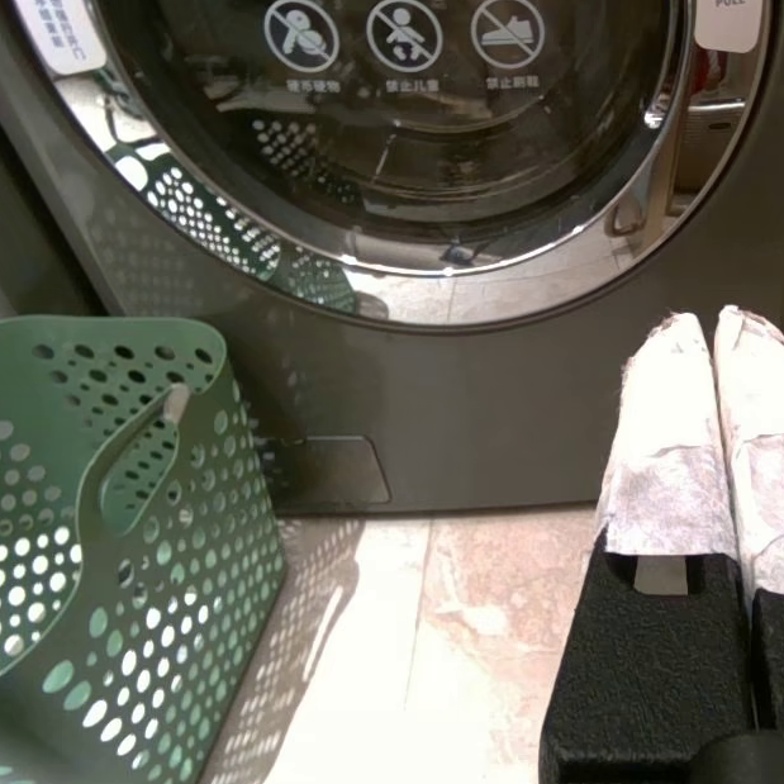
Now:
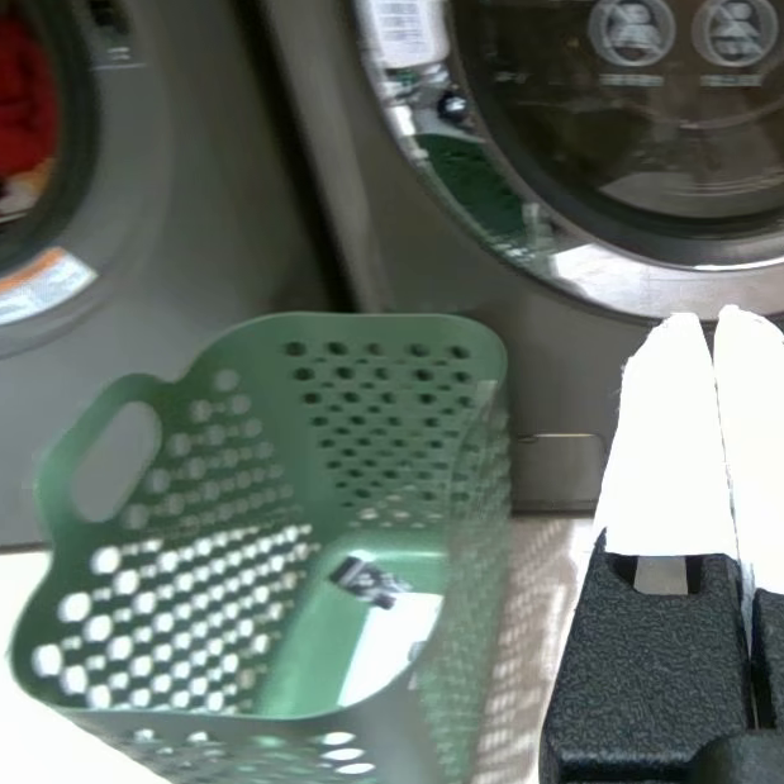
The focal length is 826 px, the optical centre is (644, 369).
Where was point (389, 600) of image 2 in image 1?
hidden
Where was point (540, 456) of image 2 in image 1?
[316, 459]
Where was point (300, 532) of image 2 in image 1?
[72, 534]
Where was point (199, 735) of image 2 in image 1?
out of view
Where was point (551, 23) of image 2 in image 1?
[222, 29]
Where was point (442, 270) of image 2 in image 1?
[173, 274]
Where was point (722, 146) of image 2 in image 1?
[420, 151]
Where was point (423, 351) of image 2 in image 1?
[169, 354]
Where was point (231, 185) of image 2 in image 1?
out of view
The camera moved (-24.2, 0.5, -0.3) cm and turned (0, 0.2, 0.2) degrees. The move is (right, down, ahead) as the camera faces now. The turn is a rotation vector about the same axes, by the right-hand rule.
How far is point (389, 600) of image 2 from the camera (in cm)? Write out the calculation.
In image 1: hidden, so can't triangulate
Depth ≈ 87.5 cm
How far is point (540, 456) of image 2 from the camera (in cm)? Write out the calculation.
In image 1: (316, 459)
Lens distortion: small
With the camera's turn undone = (316, 459) rotated by (0, -0.2, -0.2) degrees = (313, 460)
Parallax in x = 313 - 540 = -227 px
Pixels from centre = 313 - 644 = -331 px
Depth = (focal length · move right - pixels from centre · move ahead) / parallax = (826 · (-24.2) - (-331) · (-0.3)) / (-227) = (-19989.2 - 99.3) / (-227) = -20088.5 / (-227) = 88.5 cm
